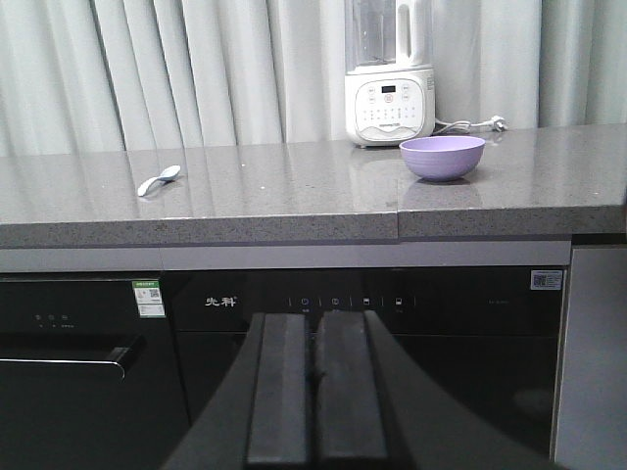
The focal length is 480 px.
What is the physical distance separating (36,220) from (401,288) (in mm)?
577

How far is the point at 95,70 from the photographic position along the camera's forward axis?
1343mm

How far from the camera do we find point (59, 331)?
32.52 inches

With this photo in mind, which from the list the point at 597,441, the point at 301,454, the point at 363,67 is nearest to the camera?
the point at 301,454

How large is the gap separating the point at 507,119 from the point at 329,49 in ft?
1.550

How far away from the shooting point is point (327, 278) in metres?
0.725

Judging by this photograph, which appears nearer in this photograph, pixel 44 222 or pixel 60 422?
pixel 44 222

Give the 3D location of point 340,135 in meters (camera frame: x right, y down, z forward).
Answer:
(0.071, -0.220, 1.278)

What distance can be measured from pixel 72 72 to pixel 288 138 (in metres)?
0.635

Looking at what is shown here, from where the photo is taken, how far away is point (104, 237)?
0.752 metres

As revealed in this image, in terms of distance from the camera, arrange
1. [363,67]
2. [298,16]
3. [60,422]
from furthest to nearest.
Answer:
[298,16]
[363,67]
[60,422]

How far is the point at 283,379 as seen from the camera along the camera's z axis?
0.290 feet

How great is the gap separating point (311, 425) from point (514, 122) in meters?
1.249

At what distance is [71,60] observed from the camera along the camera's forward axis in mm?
1349

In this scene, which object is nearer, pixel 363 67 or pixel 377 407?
pixel 377 407

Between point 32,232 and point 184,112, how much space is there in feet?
2.112

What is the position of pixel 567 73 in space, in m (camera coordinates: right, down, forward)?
(0.594, -0.340, 1.149)

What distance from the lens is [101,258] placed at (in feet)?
2.526

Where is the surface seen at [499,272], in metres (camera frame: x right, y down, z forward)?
(0.258, 0.075, 0.680)

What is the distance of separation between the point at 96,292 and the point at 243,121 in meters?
0.690

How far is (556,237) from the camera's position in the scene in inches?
25.46

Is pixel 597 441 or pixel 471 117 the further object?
pixel 471 117

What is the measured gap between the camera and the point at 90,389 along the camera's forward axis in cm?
85.4
